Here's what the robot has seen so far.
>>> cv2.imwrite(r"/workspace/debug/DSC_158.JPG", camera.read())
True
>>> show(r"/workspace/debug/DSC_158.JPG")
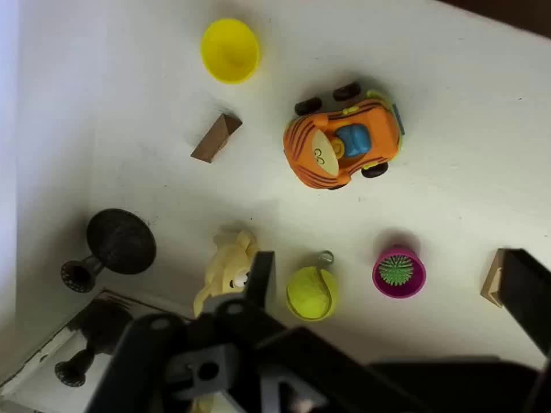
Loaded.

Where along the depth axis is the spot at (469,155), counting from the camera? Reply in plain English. It's 0.427 m away.
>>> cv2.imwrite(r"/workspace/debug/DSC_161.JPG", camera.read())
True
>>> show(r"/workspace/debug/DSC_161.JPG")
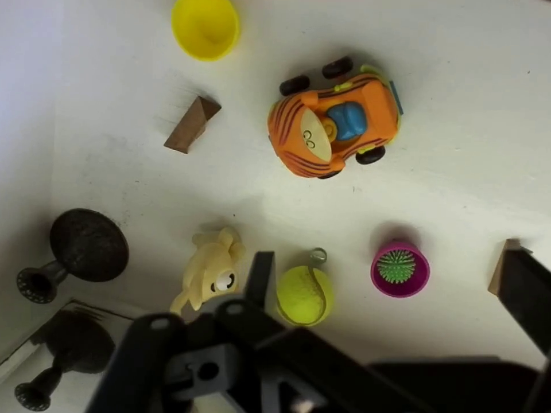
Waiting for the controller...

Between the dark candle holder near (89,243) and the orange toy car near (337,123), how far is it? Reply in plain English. I'd say 0.341 m.
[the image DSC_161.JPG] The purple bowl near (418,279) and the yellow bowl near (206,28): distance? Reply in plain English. My estimate is 0.321 m.
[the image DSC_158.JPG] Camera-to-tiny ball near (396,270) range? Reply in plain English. The depth is 0.480 m.
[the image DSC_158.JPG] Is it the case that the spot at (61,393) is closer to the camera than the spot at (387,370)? No.
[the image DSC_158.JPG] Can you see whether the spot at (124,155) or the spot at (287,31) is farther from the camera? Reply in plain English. I'd go with the spot at (124,155).
